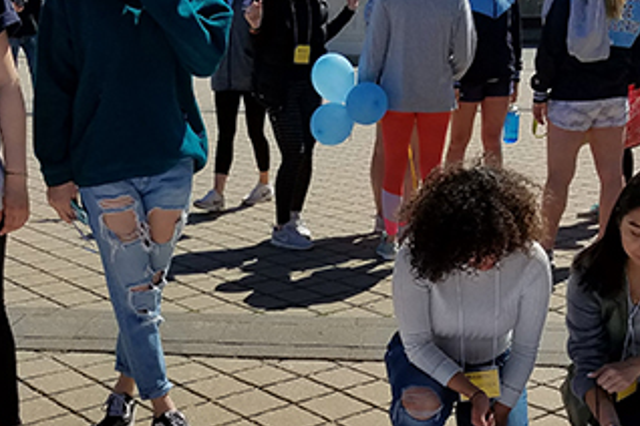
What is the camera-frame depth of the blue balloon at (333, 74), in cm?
589.6
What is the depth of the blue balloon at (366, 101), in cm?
568.8
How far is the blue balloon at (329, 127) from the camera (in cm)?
582.4
